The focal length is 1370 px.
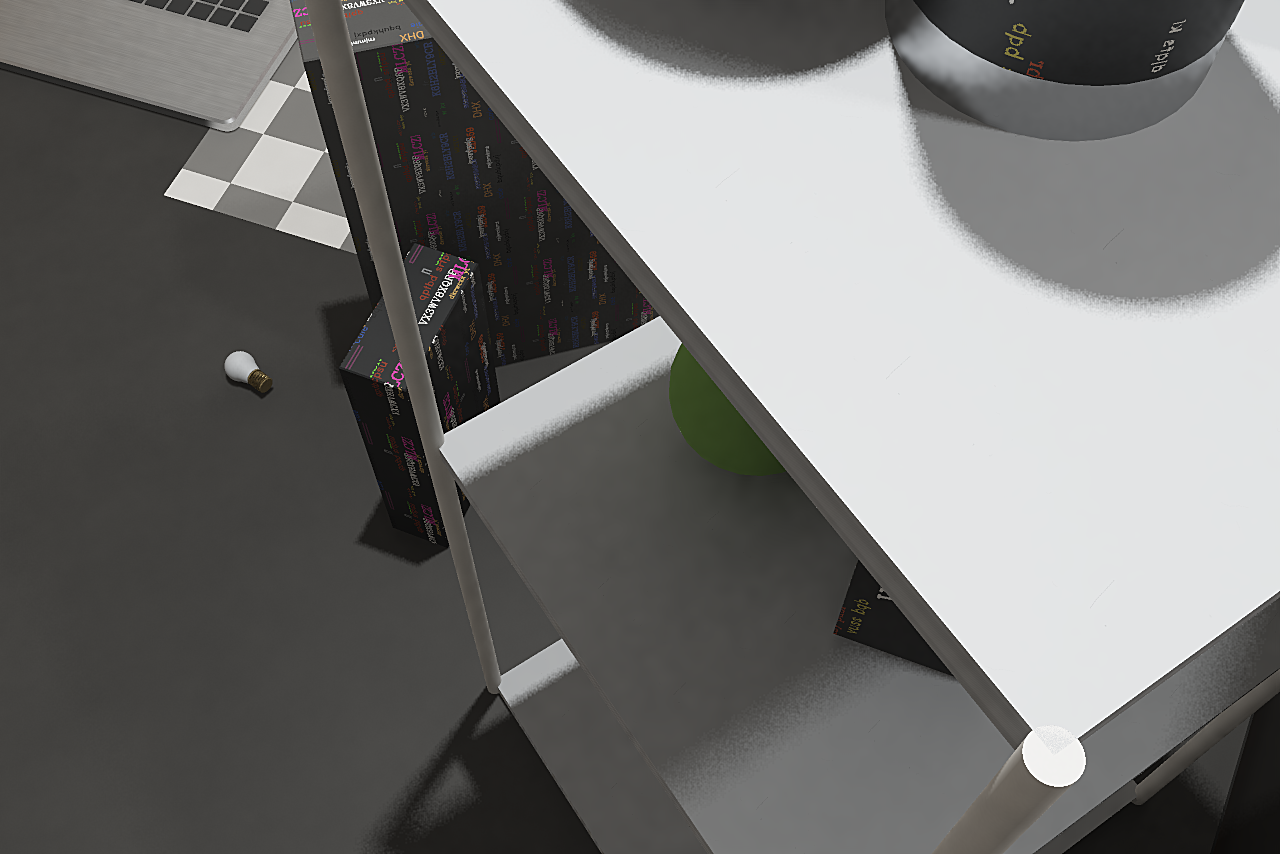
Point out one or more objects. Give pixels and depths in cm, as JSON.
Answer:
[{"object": "bulb", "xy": [247, 371], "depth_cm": 90.9}]

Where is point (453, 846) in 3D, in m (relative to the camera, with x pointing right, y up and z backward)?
(-0.105, -0.236, -0.770)

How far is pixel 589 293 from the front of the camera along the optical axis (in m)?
0.89

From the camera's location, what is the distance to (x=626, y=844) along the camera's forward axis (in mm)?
760

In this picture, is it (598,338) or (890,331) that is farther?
(598,338)

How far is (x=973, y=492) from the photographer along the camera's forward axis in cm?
22.6

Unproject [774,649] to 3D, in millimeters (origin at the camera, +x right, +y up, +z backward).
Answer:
(51, -84, -515)

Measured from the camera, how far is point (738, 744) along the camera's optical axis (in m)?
0.50

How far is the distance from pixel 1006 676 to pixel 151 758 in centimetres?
69.3

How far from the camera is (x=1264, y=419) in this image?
23.4 cm

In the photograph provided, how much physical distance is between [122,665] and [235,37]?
1.678 feet

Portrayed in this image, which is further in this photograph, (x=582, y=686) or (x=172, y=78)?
(x=172, y=78)

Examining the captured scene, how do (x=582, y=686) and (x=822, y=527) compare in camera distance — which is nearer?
(x=822, y=527)

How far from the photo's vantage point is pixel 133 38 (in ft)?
3.50

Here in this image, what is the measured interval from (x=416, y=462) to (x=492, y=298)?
142 millimetres

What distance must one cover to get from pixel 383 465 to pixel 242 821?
8.52 inches

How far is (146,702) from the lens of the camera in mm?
811

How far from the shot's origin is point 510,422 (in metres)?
0.56
